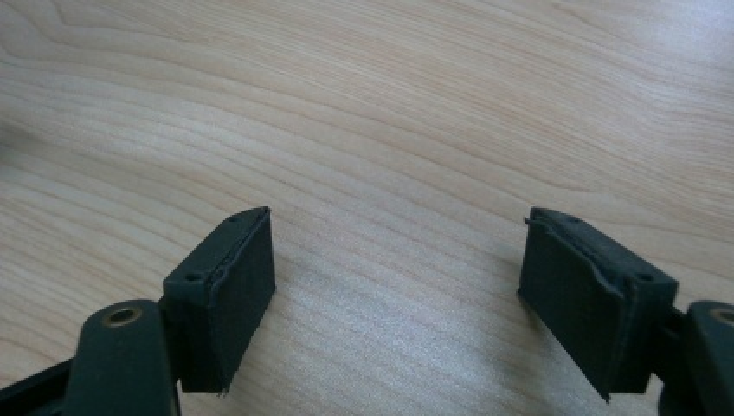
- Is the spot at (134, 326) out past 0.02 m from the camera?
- yes
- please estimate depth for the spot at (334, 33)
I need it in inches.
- about 6.2 in
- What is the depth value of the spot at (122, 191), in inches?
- about 4.7 in
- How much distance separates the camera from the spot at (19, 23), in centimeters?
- about 16.2 cm
